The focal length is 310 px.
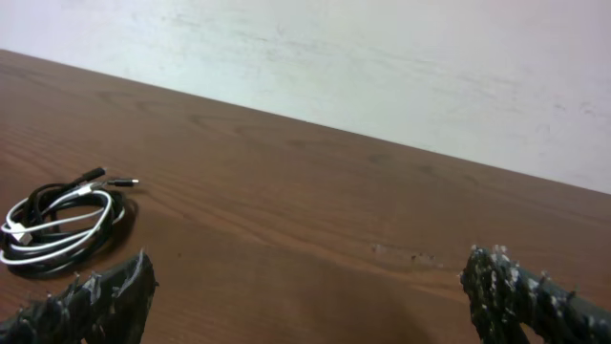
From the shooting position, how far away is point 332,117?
2.048 feet

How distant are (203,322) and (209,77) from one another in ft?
1.729

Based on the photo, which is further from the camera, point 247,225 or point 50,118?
point 50,118

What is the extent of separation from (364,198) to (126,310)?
37.6 cm

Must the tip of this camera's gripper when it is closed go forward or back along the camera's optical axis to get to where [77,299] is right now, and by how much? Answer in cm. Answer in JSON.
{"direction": "back", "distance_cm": 2.8}

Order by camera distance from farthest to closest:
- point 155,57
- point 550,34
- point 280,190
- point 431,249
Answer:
point 155,57, point 550,34, point 280,190, point 431,249

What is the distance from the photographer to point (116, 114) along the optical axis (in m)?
0.537

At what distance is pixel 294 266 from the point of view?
31.2 centimetres

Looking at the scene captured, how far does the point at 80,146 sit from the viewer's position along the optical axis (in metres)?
0.434

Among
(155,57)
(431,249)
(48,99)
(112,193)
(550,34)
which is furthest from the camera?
(155,57)

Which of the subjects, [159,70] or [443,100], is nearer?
[443,100]

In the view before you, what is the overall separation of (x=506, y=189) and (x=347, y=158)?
0.269 meters

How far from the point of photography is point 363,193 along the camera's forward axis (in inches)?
17.39

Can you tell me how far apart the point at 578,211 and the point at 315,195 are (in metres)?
0.426

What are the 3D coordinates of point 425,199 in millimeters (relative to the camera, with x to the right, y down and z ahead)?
(180, 42, 453)

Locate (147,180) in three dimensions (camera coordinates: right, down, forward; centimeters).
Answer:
(-19.8, 1.2, 39.4)

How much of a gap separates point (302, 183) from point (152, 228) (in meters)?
0.200

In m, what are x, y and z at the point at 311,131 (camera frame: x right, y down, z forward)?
(0.017, -0.075, 0.595)

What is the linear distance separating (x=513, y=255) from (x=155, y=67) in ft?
2.397

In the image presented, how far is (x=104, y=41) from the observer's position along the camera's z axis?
67.5cm

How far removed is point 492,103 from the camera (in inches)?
21.17

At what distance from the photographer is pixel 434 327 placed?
0.910 feet

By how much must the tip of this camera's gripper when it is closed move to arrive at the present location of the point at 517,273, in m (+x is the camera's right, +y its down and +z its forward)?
(0.053, -0.010, -0.020)

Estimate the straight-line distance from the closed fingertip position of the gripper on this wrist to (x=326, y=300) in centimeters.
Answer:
20.9

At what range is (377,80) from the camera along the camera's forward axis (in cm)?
56.9

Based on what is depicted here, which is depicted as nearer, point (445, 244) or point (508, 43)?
point (445, 244)

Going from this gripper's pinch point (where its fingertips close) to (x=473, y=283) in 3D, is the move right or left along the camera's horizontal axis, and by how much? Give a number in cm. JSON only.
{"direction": "right", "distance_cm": 5.1}
